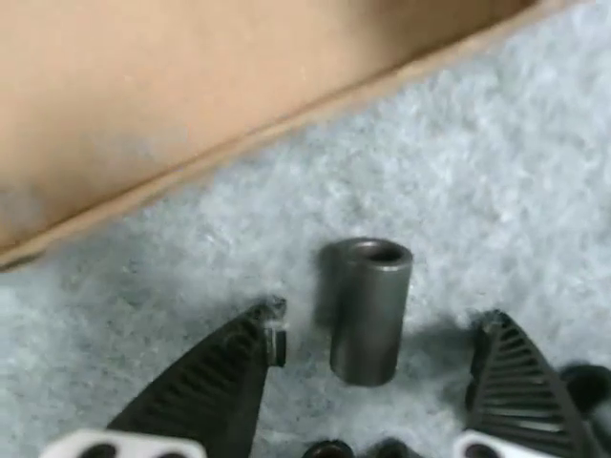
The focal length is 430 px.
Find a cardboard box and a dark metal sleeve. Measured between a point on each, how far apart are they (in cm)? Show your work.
Cardboard box: pixel (132, 95), depth ≈ 10.0 cm
Dark metal sleeve: pixel (374, 272), depth ≈ 9.7 cm
Difference in the image plane ≈ 6.9 cm
Depth difference = 10.0 - 9.7 = 0.3 cm
Distance = √(difference in the image plane² + depth difference²) = √(6.9² + 0.3²) = 6.9 cm
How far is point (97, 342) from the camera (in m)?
0.131
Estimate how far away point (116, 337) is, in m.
0.130
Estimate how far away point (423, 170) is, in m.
0.099
